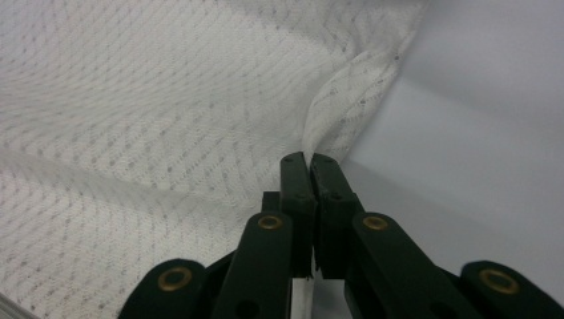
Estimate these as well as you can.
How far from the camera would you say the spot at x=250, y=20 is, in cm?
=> 14.6
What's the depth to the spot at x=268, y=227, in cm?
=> 6.9
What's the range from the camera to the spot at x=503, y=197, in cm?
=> 10.9
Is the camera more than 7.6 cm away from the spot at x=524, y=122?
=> Yes.
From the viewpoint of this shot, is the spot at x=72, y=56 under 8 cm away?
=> No.
